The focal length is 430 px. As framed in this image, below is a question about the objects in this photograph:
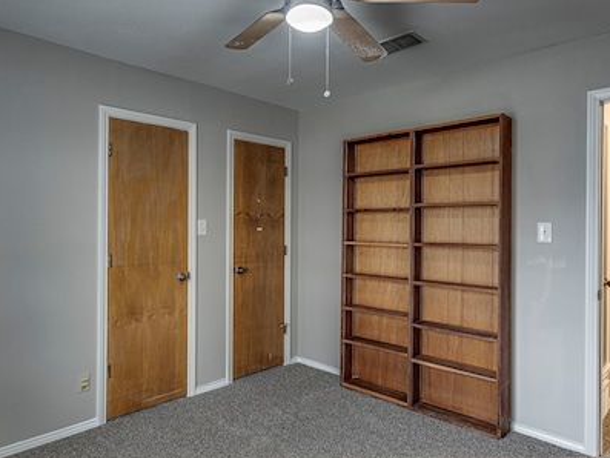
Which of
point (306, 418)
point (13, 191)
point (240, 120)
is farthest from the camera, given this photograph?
point (240, 120)

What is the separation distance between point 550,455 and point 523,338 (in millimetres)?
666

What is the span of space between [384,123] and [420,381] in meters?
2.03

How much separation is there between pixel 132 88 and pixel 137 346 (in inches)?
71.2

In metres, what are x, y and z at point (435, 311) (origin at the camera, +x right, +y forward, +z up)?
(0.95, 3.22, -0.60)

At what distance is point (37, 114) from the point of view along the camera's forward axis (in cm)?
255

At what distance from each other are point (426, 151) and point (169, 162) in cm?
190

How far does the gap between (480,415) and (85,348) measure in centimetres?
265

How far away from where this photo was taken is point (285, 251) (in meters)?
4.09

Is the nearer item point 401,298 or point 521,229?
point 521,229

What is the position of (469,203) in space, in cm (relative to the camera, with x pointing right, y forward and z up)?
(107, 289, 17)

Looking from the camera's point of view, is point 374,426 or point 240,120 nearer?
point 374,426

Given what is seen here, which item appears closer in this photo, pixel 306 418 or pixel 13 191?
pixel 13 191

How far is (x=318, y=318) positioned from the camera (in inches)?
159

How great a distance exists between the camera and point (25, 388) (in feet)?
8.24

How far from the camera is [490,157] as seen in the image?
2910 mm

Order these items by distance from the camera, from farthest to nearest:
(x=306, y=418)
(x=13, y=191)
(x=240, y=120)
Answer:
(x=240, y=120) → (x=306, y=418) → (x=13, y=191)

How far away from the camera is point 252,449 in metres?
2.56

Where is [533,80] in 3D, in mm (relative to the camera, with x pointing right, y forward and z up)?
(1446, 2806, 940)

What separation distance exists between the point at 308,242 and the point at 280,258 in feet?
1.02

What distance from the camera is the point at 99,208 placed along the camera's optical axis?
9.24ft

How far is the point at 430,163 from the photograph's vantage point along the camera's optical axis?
314 centimetres

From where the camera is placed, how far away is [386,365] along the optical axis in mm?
3491
